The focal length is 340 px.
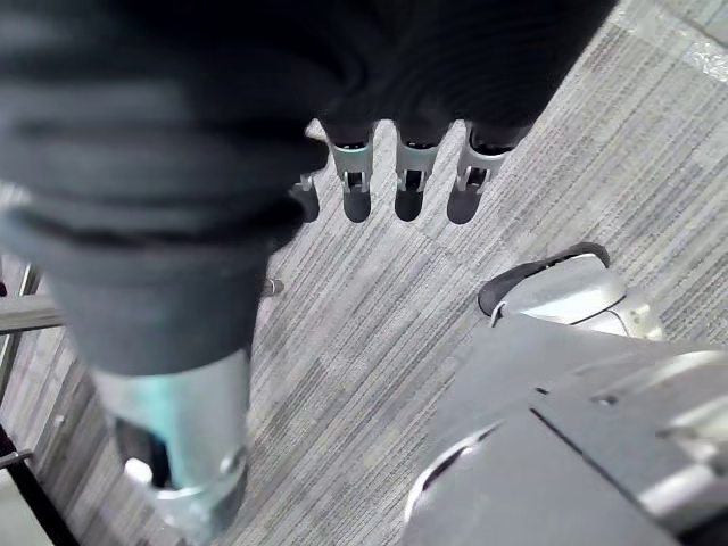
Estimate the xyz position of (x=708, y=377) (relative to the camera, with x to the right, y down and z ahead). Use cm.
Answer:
(10.8, 2.8, 10.3)

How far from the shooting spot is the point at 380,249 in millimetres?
618

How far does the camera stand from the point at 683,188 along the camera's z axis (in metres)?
0.462

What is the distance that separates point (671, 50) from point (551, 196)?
0.782 feet

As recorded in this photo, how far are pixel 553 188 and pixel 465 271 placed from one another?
17.5 centimetres

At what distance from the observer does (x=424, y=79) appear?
71 millimetres

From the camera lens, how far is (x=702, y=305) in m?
0.461

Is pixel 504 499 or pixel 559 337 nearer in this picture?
pixel 504 499

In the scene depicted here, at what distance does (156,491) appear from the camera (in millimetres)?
70

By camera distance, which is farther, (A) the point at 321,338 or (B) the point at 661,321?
(A) the point at 321,338

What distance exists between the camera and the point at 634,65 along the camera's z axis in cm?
47.0

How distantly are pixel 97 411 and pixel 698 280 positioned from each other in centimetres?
131.0

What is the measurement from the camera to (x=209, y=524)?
0.082 m

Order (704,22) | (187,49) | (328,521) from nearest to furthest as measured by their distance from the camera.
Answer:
(187,49)
(704,22)
(328,521)

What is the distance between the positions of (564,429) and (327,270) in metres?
0.568

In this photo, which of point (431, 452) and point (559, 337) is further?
point (559, 337)

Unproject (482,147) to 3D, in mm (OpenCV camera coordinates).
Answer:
(45, -49, 120)

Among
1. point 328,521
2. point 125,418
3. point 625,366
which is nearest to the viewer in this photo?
point 125,418

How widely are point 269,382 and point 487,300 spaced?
465mm

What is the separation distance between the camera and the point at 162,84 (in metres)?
0.040

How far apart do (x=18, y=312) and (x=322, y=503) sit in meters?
0.614

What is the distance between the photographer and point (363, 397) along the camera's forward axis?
2.119 feet

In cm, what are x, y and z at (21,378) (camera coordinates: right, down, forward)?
(-105.4, 29.0, 107.0)
